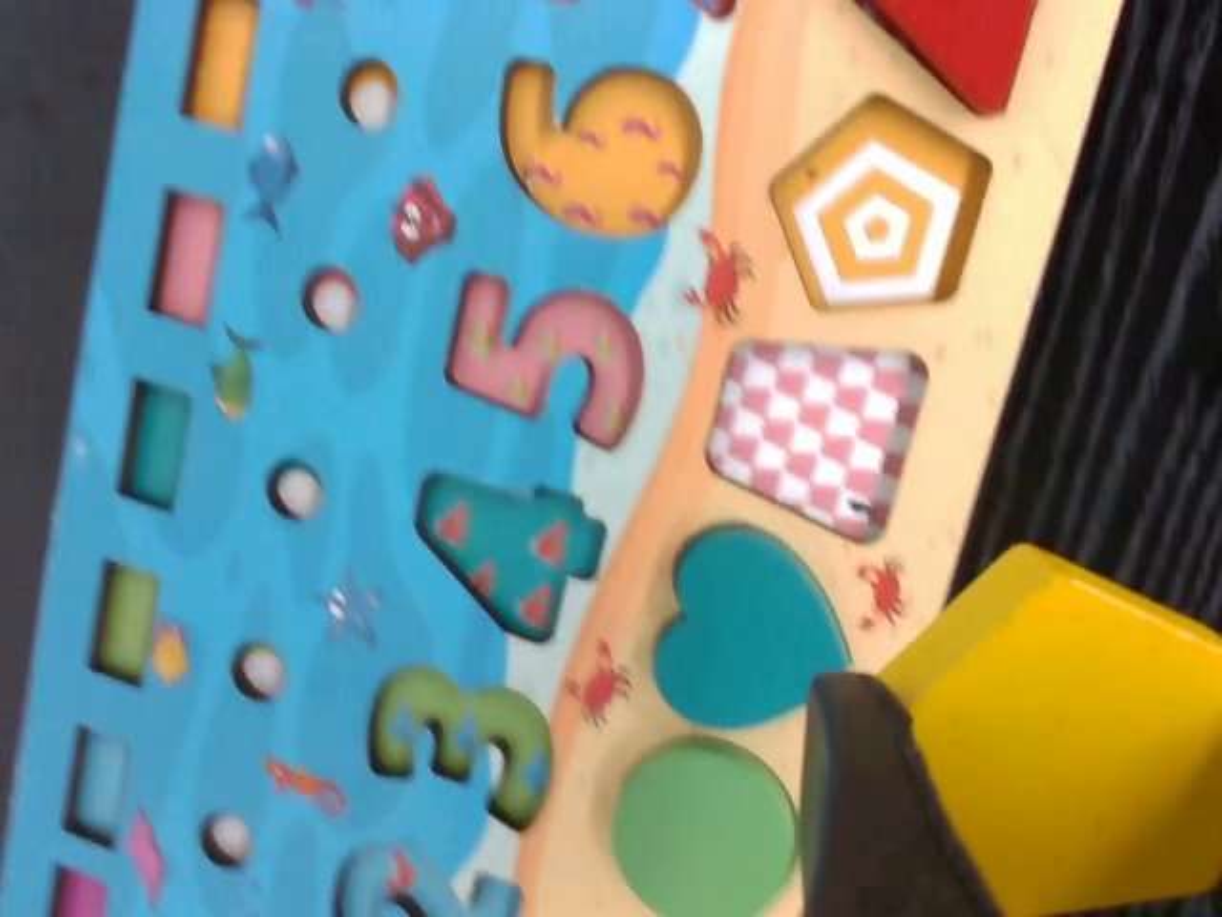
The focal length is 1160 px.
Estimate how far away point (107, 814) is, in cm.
27.9
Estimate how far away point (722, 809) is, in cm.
22.1
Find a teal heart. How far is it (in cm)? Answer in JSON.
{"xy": [751, 631], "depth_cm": 21.6}
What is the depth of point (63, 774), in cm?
28.2
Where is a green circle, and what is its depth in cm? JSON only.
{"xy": [703, 833], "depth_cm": 22.2}
